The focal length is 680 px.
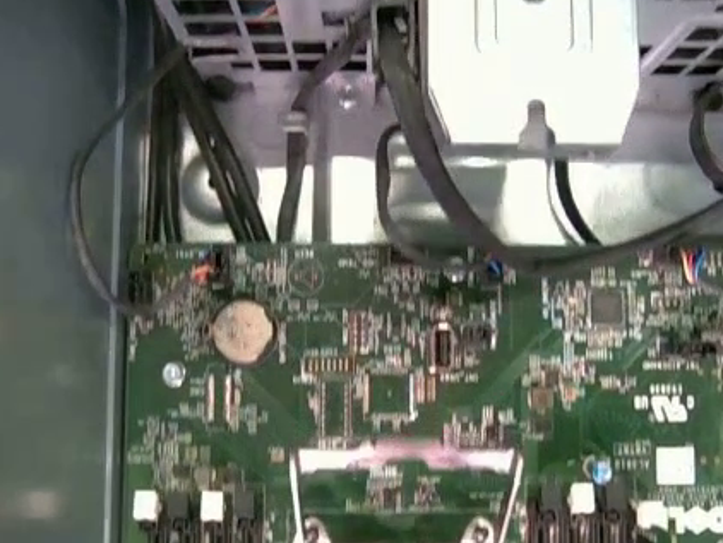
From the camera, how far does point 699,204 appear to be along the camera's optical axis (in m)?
0.25

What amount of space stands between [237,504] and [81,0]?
158 millimetres

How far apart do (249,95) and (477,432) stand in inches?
5.89

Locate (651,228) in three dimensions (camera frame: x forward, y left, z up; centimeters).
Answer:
(25.0, -10.7, 1.6)

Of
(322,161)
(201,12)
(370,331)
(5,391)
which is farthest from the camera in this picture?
(322,161)

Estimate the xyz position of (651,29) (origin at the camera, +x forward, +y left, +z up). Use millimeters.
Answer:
(214, -91, 76)

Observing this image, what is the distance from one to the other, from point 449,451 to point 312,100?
136 mm

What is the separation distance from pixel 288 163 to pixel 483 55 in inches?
4.39

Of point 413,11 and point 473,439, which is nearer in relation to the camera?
point 413,11

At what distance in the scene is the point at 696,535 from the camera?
0.731 ft

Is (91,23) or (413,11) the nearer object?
(413,11)

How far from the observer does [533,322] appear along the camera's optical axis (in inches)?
9.13

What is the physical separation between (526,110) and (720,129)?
0.459 feet

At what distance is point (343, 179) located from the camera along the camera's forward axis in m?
0.25

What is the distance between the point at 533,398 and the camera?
227 mm

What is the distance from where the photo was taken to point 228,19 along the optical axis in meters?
0.21

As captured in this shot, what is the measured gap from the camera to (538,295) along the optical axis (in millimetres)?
233

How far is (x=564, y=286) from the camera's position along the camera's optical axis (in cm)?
23.3

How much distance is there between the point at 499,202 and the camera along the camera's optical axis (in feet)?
0.82

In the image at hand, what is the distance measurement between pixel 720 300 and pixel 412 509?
12.9 centimetres

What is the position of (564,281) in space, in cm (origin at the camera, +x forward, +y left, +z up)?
(23.4, -7.0, -0.4)

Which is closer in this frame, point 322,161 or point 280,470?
point 280,470

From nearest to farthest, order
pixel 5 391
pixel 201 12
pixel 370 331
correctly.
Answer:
pixel 5 391, pixel 201 12, pixel 370 331
